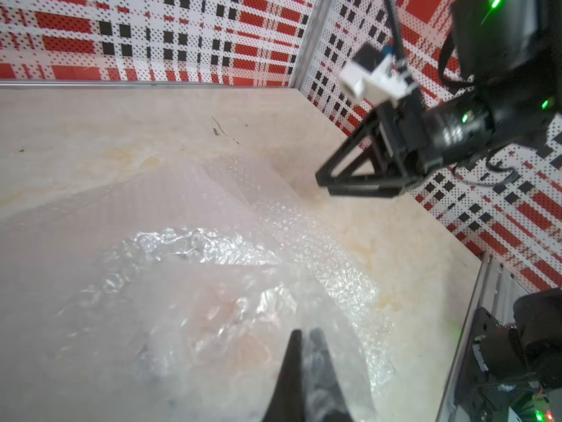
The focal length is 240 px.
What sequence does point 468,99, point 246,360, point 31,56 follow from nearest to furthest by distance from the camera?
1. point 468,99
2. point 246,360
3. point 31,56

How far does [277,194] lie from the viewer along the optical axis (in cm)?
43.9

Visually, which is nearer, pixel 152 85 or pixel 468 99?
pixel 468 99

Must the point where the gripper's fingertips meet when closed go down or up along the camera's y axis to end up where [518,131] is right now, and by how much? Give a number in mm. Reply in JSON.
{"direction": "up", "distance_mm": 111}

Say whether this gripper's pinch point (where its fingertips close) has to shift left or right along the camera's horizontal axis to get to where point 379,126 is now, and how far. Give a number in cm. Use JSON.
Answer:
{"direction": "right", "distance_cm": 7.7}

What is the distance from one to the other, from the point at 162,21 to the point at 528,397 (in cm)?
87.0

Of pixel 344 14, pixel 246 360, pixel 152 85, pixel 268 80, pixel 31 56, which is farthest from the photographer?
pixel 268 80

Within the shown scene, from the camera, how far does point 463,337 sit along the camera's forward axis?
37.0cm

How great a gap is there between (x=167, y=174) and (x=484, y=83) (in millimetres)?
409

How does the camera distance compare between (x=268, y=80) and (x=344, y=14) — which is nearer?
(x=344, y=14)

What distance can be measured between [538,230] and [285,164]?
0.582m

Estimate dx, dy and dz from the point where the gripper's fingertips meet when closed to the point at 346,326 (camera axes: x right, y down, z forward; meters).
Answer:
(0.081, 0.099, 0.223)

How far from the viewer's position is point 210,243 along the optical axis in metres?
0.334

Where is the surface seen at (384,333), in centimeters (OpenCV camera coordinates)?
(15.2, 16.6, 33.2)

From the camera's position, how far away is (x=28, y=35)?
413 millimetres

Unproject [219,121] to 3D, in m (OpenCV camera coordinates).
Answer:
(-0.131, -0.181, 0.525)

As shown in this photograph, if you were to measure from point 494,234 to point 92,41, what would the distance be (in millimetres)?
940

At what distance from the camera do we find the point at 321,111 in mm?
793

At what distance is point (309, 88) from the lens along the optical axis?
800 mm

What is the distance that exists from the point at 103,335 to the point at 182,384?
8.7cm

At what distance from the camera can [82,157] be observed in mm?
365

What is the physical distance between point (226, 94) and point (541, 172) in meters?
0.729

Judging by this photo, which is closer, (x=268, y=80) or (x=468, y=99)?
(x=468, y=99)

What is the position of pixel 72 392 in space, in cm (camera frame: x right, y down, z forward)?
(-17.0, 14.0, 21.4)

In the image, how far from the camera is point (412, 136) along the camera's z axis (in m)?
0.186

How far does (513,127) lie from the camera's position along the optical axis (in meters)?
0.177

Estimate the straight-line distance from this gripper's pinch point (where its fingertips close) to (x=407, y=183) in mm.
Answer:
159
